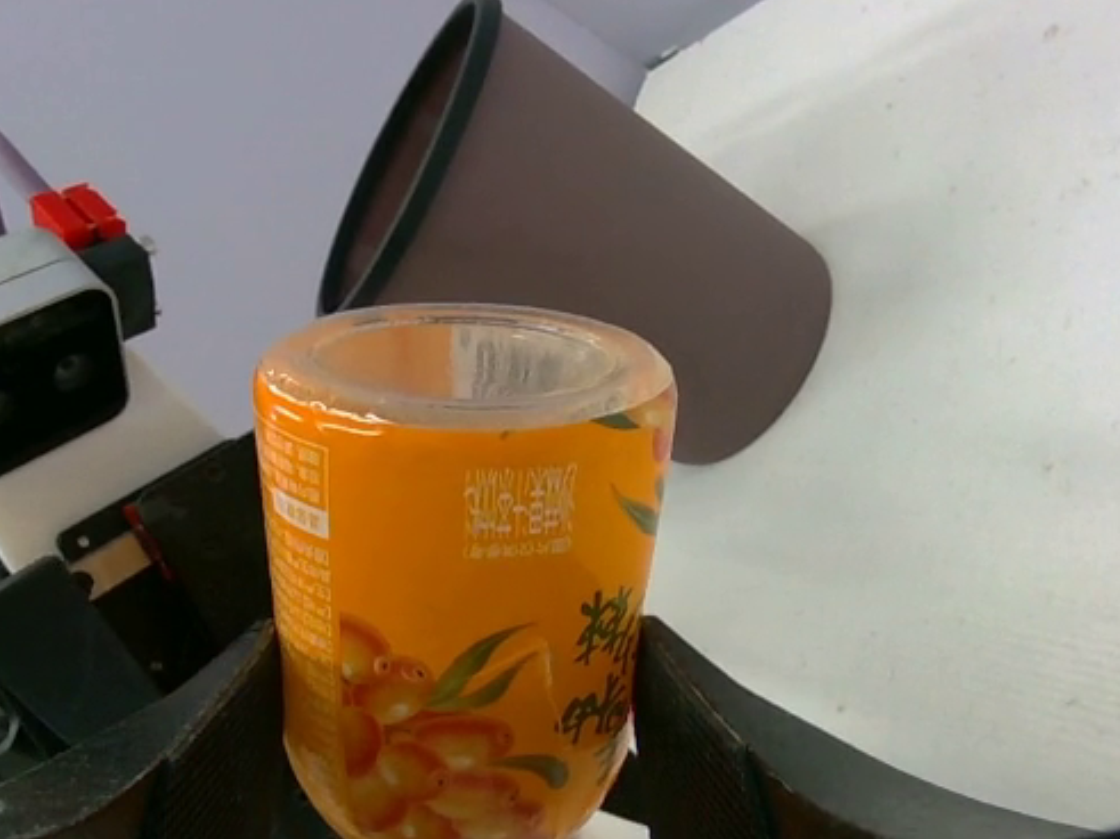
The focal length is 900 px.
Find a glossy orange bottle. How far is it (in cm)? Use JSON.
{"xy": [455, 566], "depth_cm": 11.0}
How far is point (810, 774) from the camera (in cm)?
8.1
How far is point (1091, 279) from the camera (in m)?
0.370
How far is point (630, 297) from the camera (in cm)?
45.4
